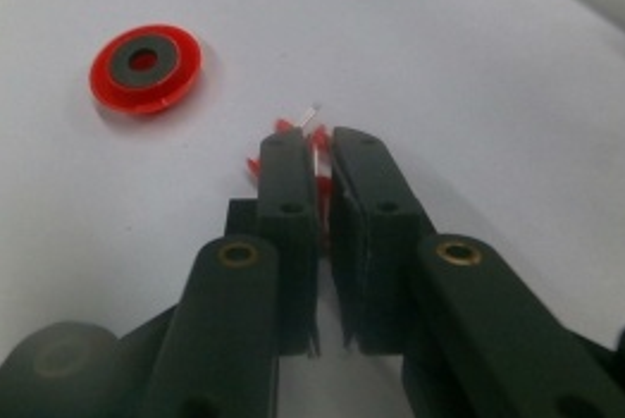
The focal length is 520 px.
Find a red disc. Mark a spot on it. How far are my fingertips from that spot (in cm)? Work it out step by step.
Where the fingertips would meet: at (314, 170), depth ≈ 11.2 cm
Red disc: at (146, 65), depth ≈ 13.4 cm
Ahead = object depth - fingertip depth = 13.4 - 11.2 = 2.2 cm
Right of the fingertips ≈ -4.1 cm
Down from the fingertips ≈ -2.6 cm
Total distance = √(ahead² + right² + down²) = √(2.2² + (-4.1)² + (-2.6)²) = 5.3 cm
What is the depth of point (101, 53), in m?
0.14
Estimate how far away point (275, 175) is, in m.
0.09
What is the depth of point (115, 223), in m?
0.12
